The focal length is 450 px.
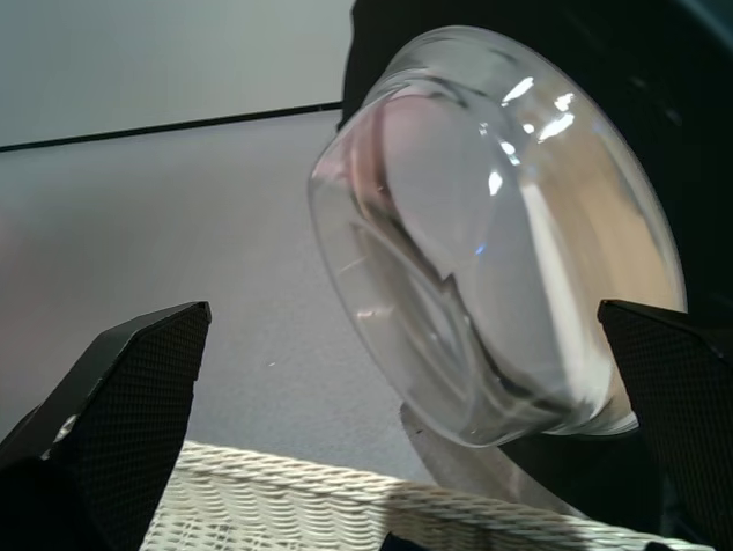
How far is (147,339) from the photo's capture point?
7.9 cm

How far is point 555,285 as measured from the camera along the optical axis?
0.699ft

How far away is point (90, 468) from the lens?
63 mm

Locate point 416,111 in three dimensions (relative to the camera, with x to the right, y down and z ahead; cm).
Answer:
(2.8, -9.2, 25.4)

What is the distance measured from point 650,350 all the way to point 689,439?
17 millimetres

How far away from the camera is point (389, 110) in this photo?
0.273 m

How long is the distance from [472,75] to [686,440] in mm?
191

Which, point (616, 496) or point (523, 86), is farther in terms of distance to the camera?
point (616, 496)

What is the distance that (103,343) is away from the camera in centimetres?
7.7

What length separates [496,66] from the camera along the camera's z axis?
21.0 cm

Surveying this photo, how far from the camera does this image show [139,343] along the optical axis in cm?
7.7

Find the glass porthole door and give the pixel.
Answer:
(494,239)

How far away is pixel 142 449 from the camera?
0.248ft

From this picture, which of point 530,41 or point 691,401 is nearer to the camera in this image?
point 691,401

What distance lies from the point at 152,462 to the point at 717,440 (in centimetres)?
9.4

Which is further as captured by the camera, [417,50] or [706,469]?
[417,50]

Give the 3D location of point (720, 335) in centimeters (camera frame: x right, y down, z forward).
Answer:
(5.9, 1.0, 7.5)

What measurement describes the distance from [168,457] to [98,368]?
0.97 inches
